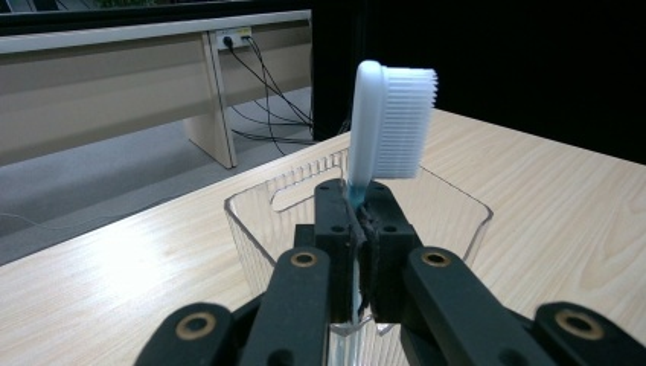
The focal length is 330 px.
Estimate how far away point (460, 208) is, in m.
0.179
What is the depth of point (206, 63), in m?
1.179
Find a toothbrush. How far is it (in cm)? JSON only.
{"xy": [389, 121], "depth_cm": 8.8}
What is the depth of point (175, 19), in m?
0.773
